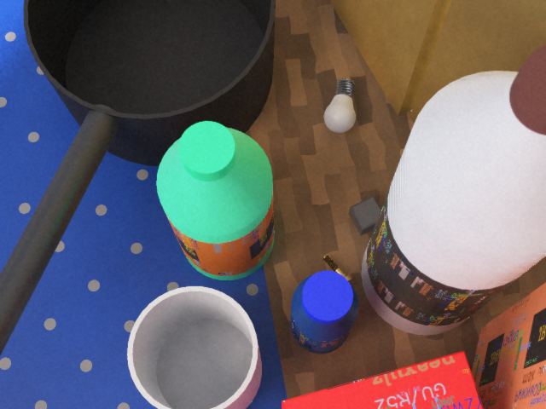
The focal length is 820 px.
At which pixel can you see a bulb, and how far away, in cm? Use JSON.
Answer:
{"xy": [341, 107], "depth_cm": 60.6}

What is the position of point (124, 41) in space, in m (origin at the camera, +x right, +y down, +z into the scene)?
(-0.117, -0.129, 0.647)

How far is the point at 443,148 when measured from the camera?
34.9 centimetres

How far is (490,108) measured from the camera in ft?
1.068

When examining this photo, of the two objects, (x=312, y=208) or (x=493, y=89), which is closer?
(x=493, y=89)

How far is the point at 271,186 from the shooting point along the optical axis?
48.5 centimetres

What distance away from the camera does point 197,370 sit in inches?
22.43

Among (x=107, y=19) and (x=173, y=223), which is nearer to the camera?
(x=173, y=223)

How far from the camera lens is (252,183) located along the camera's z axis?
47.0cm

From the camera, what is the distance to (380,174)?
0.615 meters

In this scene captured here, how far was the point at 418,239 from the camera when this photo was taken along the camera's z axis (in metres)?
0.399

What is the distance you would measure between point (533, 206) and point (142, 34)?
0.400 meters

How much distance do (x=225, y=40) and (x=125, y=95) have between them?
89 mm

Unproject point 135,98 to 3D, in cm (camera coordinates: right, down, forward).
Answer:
(-10.6, -8.2, 63.2)

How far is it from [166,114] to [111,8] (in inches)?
6.79

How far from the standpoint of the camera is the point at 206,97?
63.1 centimetres

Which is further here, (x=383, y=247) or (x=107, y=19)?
(x=107, y=19)

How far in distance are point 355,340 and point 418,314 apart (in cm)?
7.5
